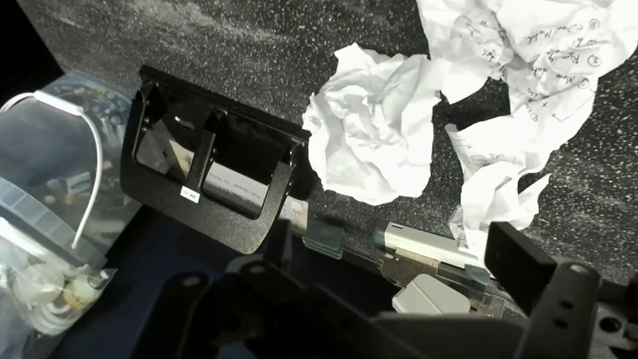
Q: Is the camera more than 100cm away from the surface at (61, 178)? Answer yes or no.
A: no
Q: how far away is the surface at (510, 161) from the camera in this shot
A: 29cm
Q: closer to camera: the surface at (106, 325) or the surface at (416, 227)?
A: the surface at (416, 227)
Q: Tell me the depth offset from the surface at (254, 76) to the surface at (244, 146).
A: 9cm
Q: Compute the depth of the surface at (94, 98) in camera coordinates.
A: 55cm
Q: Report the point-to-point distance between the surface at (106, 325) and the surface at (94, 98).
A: 36cm
